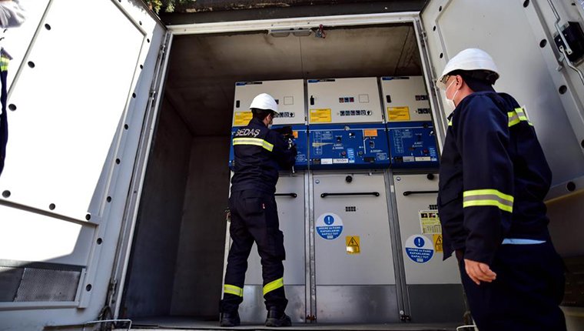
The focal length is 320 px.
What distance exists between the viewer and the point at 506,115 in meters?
1.29

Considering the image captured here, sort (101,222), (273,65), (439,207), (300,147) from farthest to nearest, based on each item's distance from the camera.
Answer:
(273,65) → (300,147) → (101,222) → (439,207)

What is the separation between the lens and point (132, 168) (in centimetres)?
239

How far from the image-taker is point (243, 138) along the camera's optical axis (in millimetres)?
2742

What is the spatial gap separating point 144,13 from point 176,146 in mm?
2590

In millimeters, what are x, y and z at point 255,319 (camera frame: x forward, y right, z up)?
(2953, -342, -1442)

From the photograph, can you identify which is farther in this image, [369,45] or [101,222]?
[369,45]

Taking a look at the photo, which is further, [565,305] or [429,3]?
[429,3]

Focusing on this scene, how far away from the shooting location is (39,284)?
1.67 meters

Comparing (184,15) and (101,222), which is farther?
(184,15)

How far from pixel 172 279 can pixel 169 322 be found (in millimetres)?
1829

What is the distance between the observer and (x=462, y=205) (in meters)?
1.25

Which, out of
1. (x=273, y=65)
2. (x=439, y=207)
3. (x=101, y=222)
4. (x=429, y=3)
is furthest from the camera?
(x=273, y=65)

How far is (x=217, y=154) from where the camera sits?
5.61m

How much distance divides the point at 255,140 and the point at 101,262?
1.41 m

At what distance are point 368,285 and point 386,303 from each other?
0.71 ft

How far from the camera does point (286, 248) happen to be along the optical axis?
10.4 ft

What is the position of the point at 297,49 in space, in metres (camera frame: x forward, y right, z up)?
(3.72, 0.07, 1.36)

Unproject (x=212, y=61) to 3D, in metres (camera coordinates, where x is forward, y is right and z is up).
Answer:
(3.94, -0.99, 1.30)

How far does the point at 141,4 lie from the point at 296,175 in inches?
82.8

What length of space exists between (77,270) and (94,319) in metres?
0.34

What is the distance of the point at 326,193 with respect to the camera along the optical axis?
10.8 feet

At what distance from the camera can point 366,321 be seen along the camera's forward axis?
9.43 ft
